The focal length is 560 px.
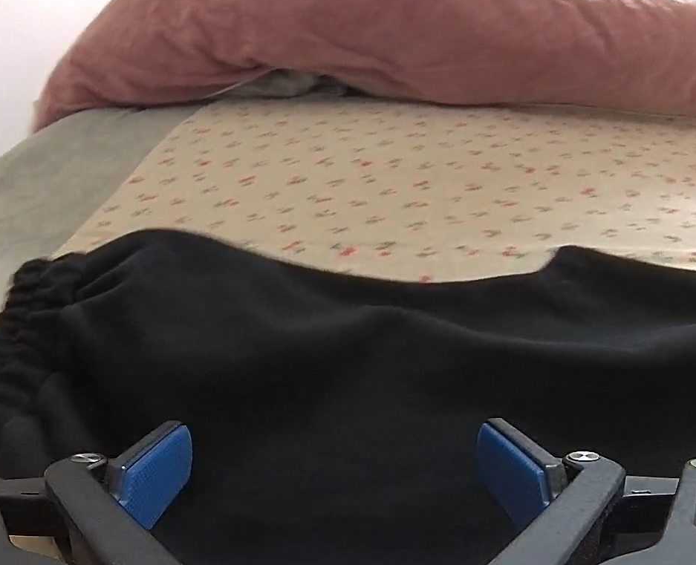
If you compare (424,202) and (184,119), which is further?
(184,119)

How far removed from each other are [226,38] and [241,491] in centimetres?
59.0

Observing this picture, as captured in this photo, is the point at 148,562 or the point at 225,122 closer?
the point at 148,562

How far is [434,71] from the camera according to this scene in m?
0.626

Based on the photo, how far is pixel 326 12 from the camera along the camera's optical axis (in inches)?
23.86

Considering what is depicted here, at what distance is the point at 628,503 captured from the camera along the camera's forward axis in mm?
86

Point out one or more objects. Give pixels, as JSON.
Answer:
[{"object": "black pants", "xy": [410, 375]}]

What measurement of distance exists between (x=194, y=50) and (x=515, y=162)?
1.366 feet

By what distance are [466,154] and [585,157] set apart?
5.04 inches

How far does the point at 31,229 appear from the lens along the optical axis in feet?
1.385

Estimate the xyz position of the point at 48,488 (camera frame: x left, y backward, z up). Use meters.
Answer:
(0.053, -0.083, -0.036)

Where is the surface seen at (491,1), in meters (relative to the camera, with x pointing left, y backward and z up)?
(-0.173, -0.592, 0.339)

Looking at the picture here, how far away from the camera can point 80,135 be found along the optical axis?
0.592 m

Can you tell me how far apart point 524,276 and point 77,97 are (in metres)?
0.651

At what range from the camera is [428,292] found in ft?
1.008

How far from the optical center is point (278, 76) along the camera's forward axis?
0.691 meters

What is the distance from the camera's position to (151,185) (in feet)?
1.593

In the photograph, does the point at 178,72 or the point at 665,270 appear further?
the point at 178,72
